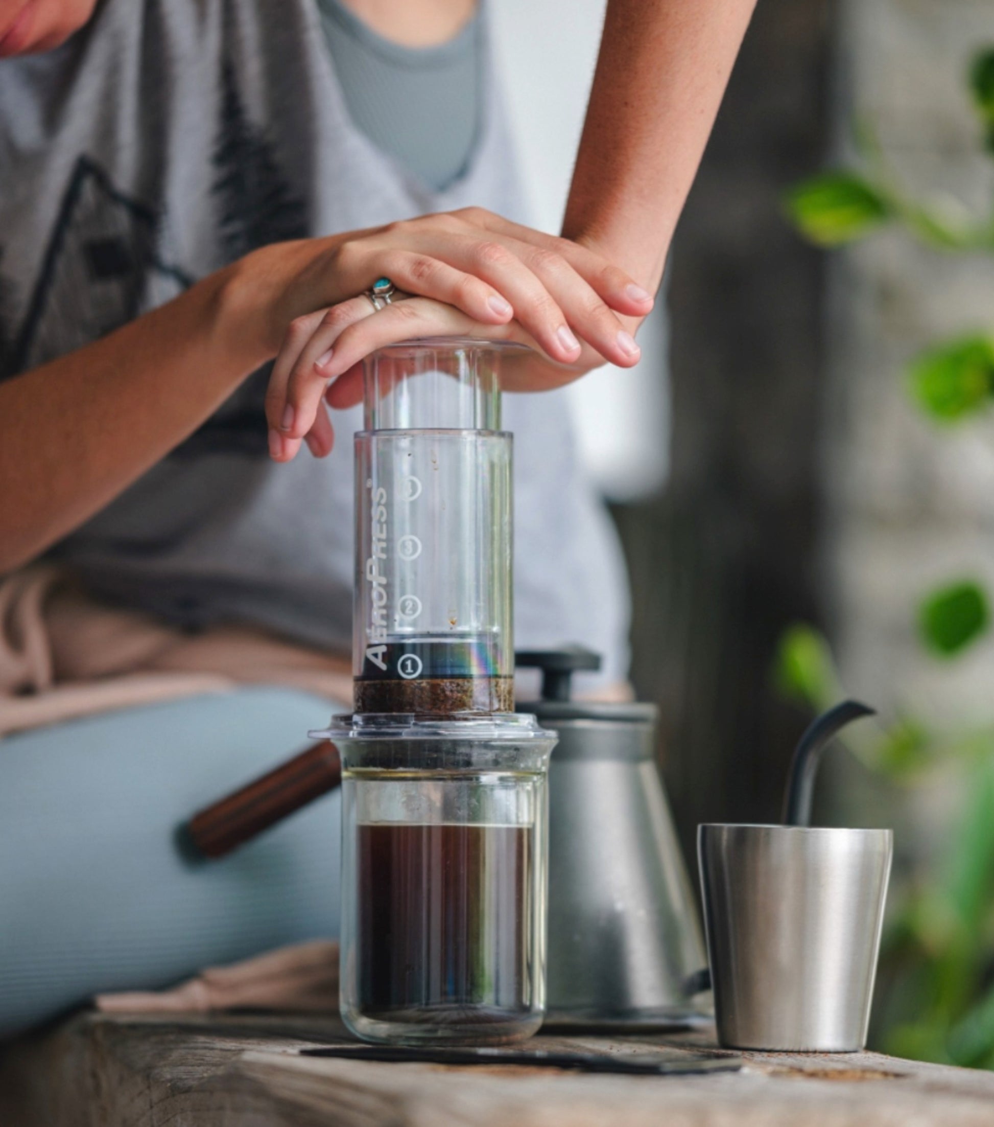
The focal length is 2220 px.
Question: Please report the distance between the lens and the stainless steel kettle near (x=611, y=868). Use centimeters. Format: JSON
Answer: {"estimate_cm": 104.6}

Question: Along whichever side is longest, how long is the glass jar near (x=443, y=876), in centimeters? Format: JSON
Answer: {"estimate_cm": 13.3}

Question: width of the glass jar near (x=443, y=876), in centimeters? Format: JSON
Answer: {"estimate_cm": 8.2}

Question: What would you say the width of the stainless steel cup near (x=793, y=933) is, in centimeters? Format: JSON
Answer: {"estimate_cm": 7.0}

